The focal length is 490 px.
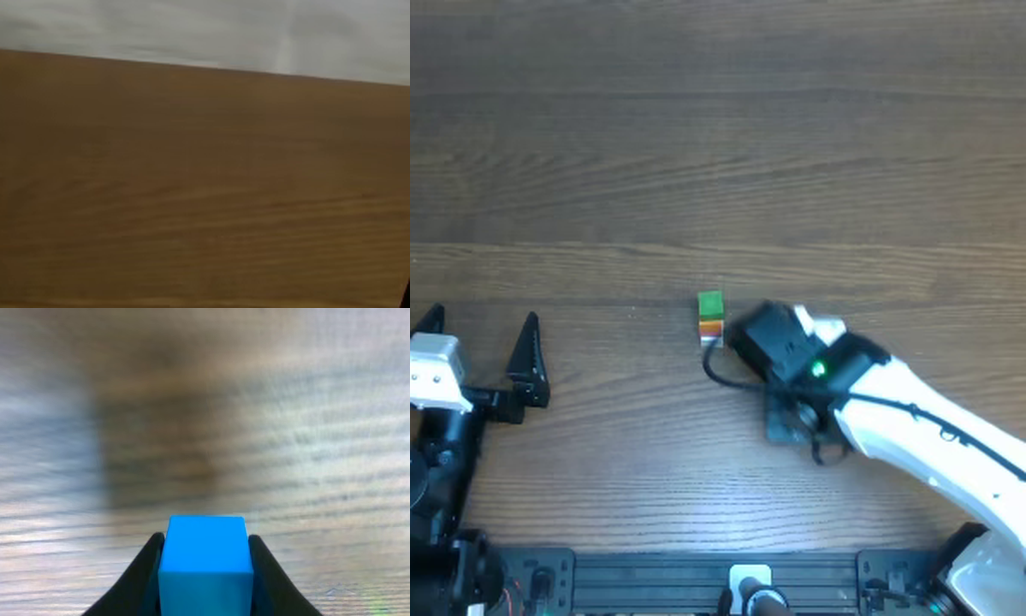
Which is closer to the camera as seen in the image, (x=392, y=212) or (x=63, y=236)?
(x=63, y=236)

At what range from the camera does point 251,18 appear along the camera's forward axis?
64.2cm

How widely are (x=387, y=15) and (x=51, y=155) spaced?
0.50 metres

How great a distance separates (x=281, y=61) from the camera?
686mm

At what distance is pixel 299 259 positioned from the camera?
38.0cm

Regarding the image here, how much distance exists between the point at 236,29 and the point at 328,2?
126 millimetres

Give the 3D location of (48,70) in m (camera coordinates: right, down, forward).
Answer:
(-0.193, -0.103, 0.579)

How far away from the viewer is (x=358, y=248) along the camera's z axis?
0.40 meters

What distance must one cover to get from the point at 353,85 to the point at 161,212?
42.6cm

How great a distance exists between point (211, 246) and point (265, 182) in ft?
0.36

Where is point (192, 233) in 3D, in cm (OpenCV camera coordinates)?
(-1.0, 6.1, 38.1)

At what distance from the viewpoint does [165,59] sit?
2.143ft

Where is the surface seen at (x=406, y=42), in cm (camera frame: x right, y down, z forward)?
(28.2, -15.8, 70.7)

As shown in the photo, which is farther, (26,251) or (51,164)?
(51,164)

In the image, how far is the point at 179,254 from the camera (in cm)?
36.0

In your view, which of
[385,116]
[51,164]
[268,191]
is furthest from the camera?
[385,116]

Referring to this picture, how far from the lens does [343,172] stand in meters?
0.50

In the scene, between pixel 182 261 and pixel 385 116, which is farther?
pixel 385 116

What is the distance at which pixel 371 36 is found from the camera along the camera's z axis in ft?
2.26

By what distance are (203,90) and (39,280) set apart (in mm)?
348

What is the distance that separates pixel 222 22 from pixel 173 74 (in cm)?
9.6

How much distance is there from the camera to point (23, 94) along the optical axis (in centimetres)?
51.6

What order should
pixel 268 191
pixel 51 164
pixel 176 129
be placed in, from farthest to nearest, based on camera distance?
pixel 176 129
pixel 268 191
pixel 51 164
